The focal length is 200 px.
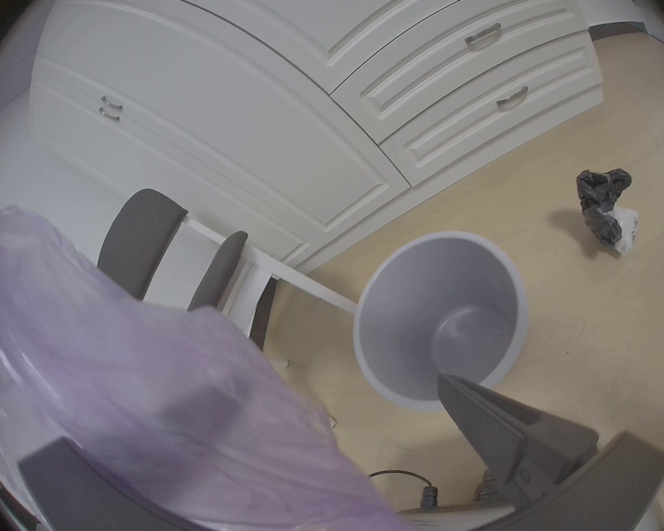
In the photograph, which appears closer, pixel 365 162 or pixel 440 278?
pixel 440 278

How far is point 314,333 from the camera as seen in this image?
0.770 meters

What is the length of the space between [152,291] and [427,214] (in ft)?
3.956

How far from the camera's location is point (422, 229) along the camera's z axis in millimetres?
608

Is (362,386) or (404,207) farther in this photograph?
(404,207)

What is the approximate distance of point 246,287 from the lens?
0.349 m

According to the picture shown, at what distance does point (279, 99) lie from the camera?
430 millimetres

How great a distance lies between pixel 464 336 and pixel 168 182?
3.386ft

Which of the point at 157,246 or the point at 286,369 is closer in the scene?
the point at 157,246

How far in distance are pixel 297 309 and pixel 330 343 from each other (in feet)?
1.078

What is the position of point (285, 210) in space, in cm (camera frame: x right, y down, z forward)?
(-16.8, -20.0, 72.1)

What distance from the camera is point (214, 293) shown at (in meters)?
0.299

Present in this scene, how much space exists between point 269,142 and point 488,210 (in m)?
0.632

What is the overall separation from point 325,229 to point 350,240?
0.116 m

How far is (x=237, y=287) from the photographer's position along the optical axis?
1.115 feet

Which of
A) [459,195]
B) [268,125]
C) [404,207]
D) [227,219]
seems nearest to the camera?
[268,125]

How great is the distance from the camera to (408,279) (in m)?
0.330

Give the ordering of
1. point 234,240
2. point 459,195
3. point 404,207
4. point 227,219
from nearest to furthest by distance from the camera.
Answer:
point 234,240 → point 459,195 → point 404,207 → point 227,219

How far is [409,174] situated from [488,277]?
0.444m

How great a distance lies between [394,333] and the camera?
33.9cm

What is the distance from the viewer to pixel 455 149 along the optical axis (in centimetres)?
48.5

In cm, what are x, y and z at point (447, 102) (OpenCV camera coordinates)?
(28.7, -41.9, 39.2)

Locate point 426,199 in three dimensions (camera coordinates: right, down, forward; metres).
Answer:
(0.320, -0.230, 0.644)
